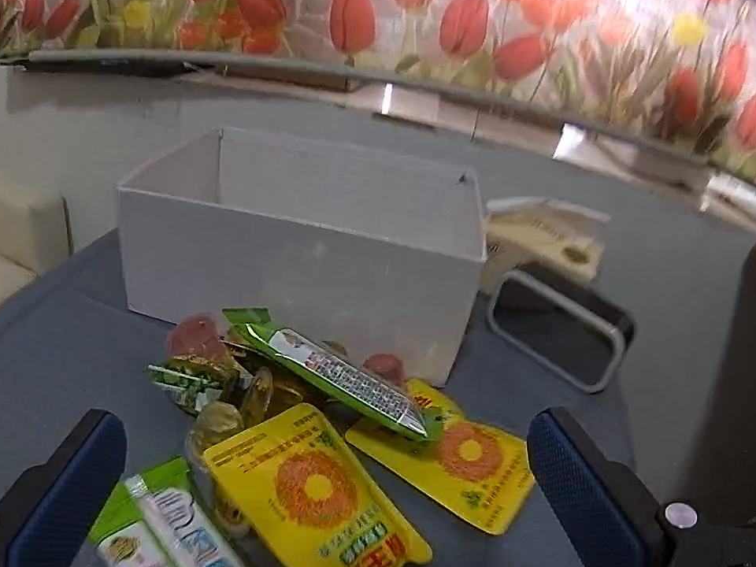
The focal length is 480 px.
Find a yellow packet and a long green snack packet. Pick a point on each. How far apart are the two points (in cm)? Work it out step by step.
Yellow packet: at (307, 495), depth ~ 24.2 cm
Long green snack packet: at (333, 375), depth ~ 28.2 cm
Gap across the image ~ 6.2 cm
Depth gap = 28.2 - 24.2 = 4.0 cm
Straight-line distance = sqrt(gap across the image**2 + depth gap**2) = sqrt(6.2**2 + 4.0**2) = 7.4 cm
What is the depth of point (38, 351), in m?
0.350
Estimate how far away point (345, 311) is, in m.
0.367
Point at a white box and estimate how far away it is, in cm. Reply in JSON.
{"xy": [360, 246], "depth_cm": 33.8}
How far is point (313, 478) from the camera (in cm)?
25.1
